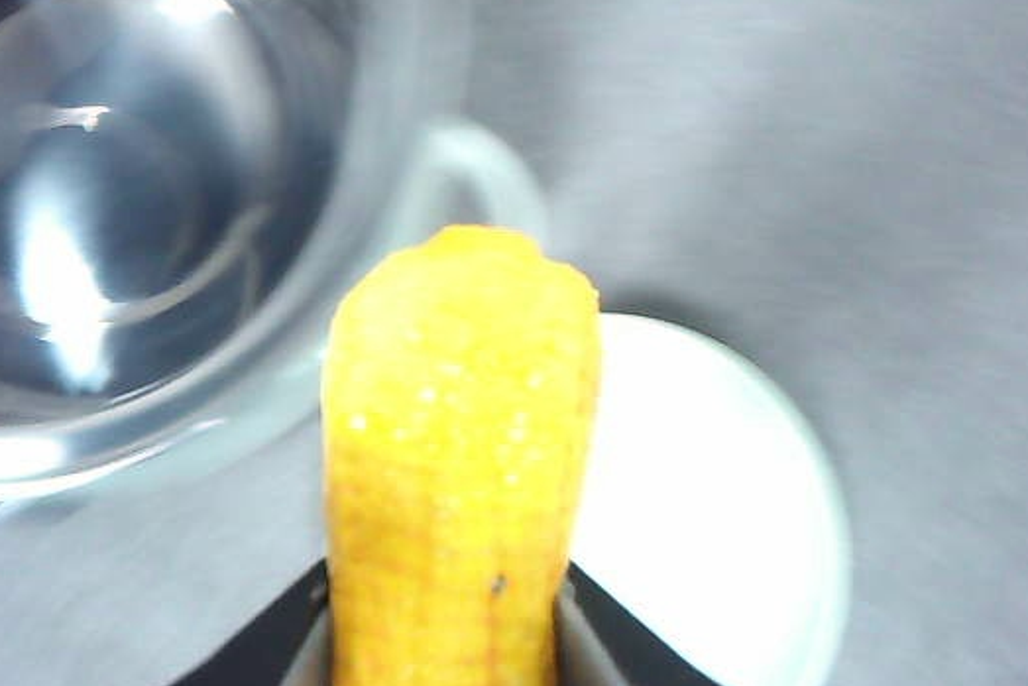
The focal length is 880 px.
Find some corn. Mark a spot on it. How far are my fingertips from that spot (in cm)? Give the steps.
Where the fingertips would meet: pixel (443, 581), depth ≈ 13.4 cm
Corn: pixel (460, 372), depth ≈ 10.1 cm
Forward = object depth - fingertip depth = 10.1 - 13.4 = -3.3 cm
Right of the fingertips ≈ 0.2 cm
Down from the fingertips ≈ -3.0 cm
Total distance = √(forward² + right² + down²) = √((-3.3)² + 0.2² + (-3.0)²) = 4.5 cm
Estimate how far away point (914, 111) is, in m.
0.386
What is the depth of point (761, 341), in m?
0.380
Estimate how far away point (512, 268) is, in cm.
10.9
